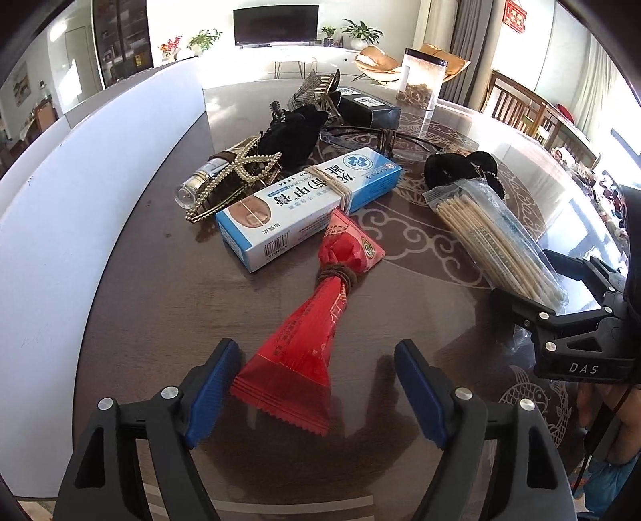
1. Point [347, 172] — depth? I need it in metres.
0.171 m
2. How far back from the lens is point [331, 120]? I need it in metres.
0.248 m
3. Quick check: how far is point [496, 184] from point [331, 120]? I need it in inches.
7.7 in
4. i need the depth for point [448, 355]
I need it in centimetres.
12.9 cm
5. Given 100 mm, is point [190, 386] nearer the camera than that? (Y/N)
Y
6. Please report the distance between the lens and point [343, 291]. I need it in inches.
4.8 in
